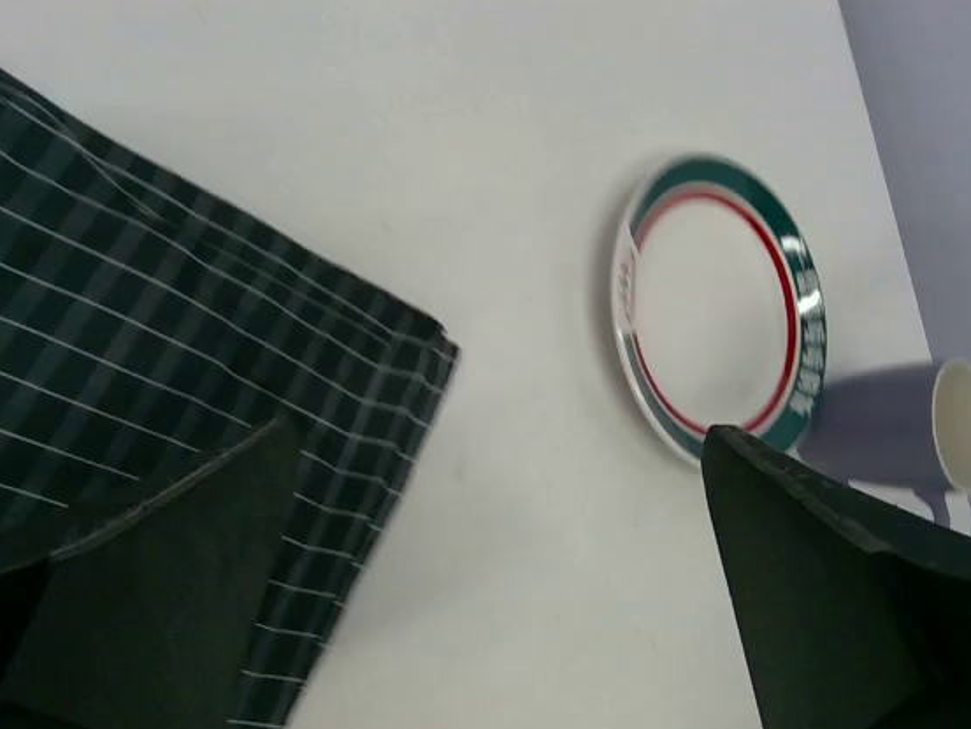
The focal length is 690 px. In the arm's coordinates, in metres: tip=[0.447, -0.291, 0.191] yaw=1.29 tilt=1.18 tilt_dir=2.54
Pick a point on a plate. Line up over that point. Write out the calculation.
Plate: at (717, 304)
Going straight down, the gripper lands at: (273, 460)
Offset right in the image ≈ 0.271 m
Offset up in the image ≈ 0.107 m
Image right, in the arm's axes = (cos(yaw), sin(yaw)) = (cos(1.29), sin(1.29)) = (0.277, 0.961)
Image up, in the arm's axes = (-sin(yaw), cos(yaw)) = (-0.961, 0.277)
Move = offset right × image right + offset up × image up = 0.271 × (0.277, 0.961) + 0.107 × (-0.961, 0.277) = (-0.028, 0.290) m
Goal = tip + move = (0.447, -0.291) + (-0.028, 0.290) = (0.419, -0.001) m
Length of the move = √((-0.028)² + 0.290²) = 0.291 m
Lined up to begin with (within 0.02 m)? 0.291 ≥ 0.02, so no
